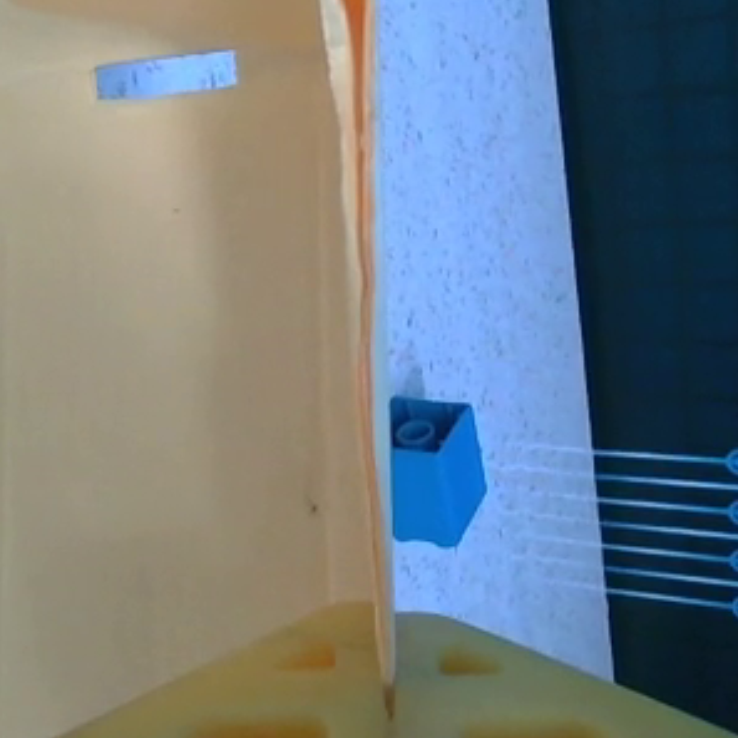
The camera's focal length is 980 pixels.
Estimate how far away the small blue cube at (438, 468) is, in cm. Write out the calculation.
Physical size ≈ 4.9 cm
Endpoints: (438, 403), (438, 545)
Size in the image = 545 - 403 = 142 px
Depth = focal length * physical size / size in the image = 980 * 4.9 / 142 = 33.8 cm
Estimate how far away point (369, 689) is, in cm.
7.4
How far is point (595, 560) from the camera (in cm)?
62.6
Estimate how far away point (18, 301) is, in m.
0.134
